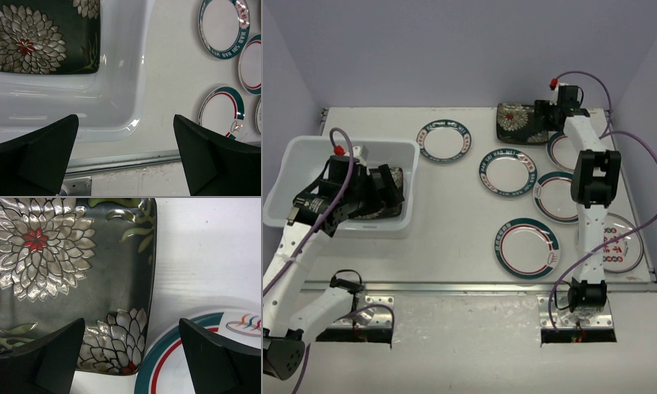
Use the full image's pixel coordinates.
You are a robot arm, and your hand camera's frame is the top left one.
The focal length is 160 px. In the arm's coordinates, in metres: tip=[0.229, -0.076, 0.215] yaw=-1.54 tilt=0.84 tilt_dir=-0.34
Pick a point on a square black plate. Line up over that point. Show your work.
Square black plate: at (41, 36)
Spot straight below the gripper: (92, 96)
Error right in the image ≈ -0.091 m
Error up in the image ≈ 0.118 m
Image right, in the arm's axes = (cos(yaw), sin(yaw)) = (cos(-1.54), sin(-1.54)) = (0.031, -1.000)
Image up, in the arm's axes = (-sin(yaw), cos(yaw)) = (1.000, 0.031)
Move = error right · image right + error up · image up = -0.091 · (0.031, -1.000) + 0.118 · (1.000, 0.031) = (0.115, 0.095) m
Target = tip + move = (0.229, -0.076) + (0.115, 0.095) = (0.344, 0.019) m
Distance to move = √(0.115² + 0.095²) = 0.149 m
Lined up before moving (within 0.02 m)? 0.149 ≥ 0.02, so no
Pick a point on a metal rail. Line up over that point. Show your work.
Metal rail: at (122, 160)
Spot straight below the gripper: (92, 96)
Error right in the image ≈ 0.071 m
Error up in the image ≈ -0.166 m
Image right, in the arm's axes = (cos(yaw), sin(yaw)) = (cos(-1.54), sin(-1.54)) = (0.031, -1.000)
Image up, in the arm's axes = (-sin(yaw), cos(yaw)) = (1.000, 0.031)
Move = error right · image right + error up · image up = 0.071 · (0.031, -1.000) + (-0.166) · (1.000, 0.031) = (-0.164, -0.076) m
Target = tip + move = (0.229, -0.076) + (-0.164, -0.076) = (0.065, -0.152) m
Distance to move = √((-0.164)² + (-0.076)²) = 0.181 m
Lined up before moving (within 0.02 m)? 0.181 ≥ 0.02, so no
